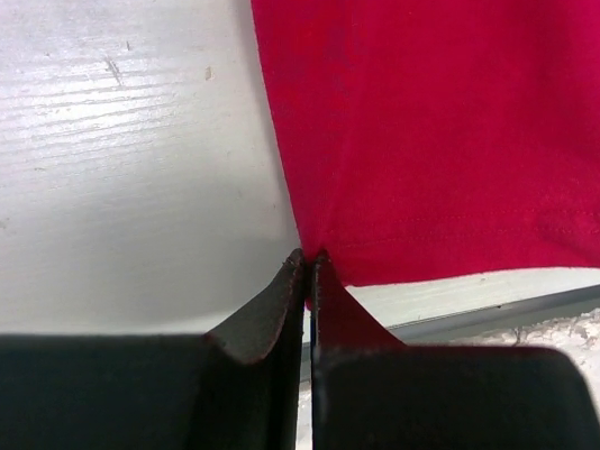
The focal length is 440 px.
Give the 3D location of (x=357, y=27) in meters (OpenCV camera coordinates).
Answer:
(0.015, -0.053, 0.114)

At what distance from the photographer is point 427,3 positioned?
0.372 ft

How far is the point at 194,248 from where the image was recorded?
0.146 metres

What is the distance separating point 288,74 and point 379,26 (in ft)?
0.091

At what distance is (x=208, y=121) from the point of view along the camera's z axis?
12.5cm

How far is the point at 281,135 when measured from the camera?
0.128 m

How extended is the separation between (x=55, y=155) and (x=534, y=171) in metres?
0.148

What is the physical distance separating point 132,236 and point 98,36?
59mm

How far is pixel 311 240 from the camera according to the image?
146 millimetres

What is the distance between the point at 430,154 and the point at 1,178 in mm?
125

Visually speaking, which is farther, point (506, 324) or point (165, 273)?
point (506, 324)

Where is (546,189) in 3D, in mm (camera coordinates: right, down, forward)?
(86, -12, 146)

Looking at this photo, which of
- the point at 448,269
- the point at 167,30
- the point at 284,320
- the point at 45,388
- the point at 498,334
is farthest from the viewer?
the point at 498,334

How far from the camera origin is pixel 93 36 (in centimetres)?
11.0

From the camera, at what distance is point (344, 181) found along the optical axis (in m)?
0.137

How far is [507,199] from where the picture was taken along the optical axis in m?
0.146

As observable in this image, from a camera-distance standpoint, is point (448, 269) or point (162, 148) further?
point (448, 269)

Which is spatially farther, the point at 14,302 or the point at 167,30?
the point at 14,302

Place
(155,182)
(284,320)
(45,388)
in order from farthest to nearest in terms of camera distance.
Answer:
(155,182)
(284,320)
(45,388)

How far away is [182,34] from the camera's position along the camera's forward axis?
112mm

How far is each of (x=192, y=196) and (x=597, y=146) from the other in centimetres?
13.3

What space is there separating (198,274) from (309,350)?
85mm

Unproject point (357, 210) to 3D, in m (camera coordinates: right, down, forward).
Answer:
(0.019, -0.005, 0.142)
